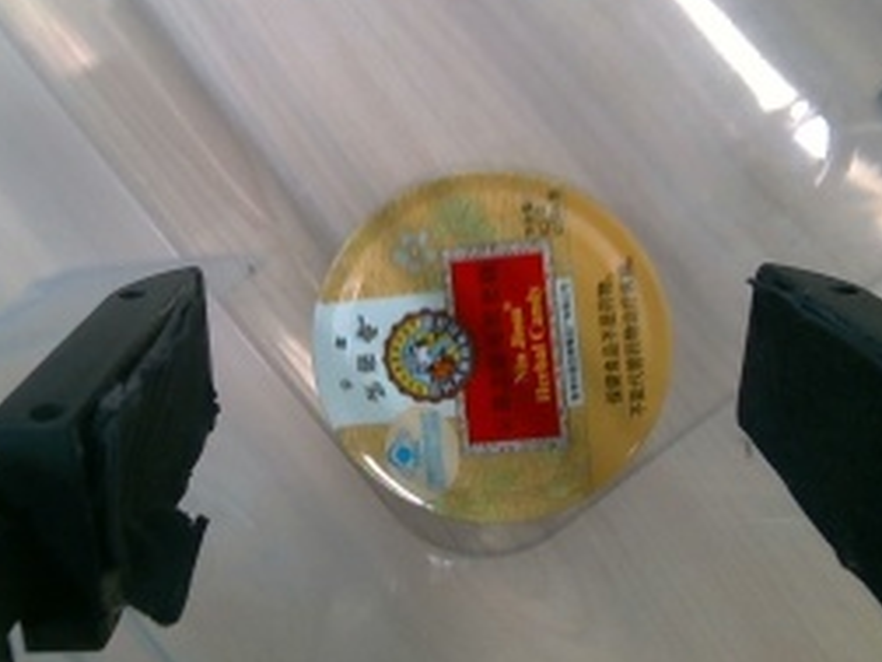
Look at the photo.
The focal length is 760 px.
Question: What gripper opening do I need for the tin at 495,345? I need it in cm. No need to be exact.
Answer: 7

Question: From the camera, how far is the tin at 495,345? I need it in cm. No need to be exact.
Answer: 15

